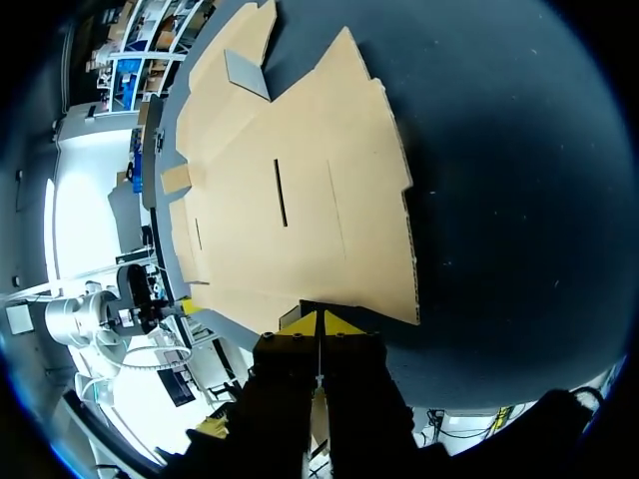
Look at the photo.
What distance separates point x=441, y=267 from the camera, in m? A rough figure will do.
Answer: 0.08 m
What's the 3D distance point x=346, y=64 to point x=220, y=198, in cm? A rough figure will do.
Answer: 17 cm
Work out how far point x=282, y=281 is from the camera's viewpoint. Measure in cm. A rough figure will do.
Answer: 14 cm
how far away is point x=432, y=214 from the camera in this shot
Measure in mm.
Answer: 75 mm
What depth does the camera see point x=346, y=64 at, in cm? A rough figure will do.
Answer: 7 cm
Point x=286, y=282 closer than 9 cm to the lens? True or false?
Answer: false
